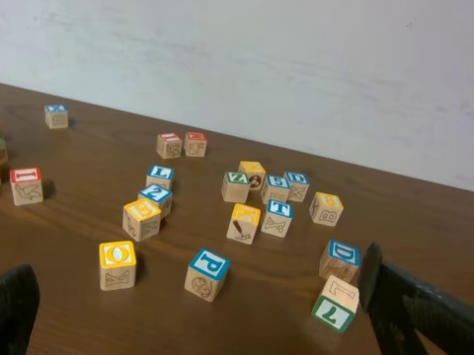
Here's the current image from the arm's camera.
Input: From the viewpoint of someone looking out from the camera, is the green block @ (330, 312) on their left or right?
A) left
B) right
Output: B
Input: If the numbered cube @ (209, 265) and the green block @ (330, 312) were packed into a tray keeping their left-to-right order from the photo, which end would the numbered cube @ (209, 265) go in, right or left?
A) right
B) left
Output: B
